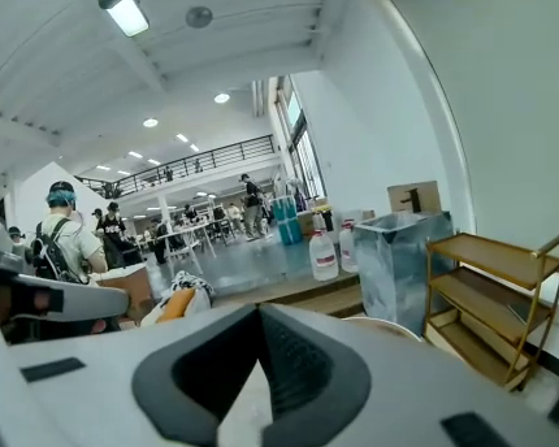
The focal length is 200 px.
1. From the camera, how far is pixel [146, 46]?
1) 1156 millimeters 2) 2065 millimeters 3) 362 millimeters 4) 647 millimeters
1
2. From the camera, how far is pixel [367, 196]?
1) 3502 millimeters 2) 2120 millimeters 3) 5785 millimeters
2
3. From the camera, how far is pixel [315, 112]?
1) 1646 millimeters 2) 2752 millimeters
2
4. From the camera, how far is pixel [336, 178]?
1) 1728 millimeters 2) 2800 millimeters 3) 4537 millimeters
2
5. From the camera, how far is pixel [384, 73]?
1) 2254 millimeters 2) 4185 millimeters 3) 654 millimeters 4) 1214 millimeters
4
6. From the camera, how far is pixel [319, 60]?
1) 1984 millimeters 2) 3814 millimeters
1
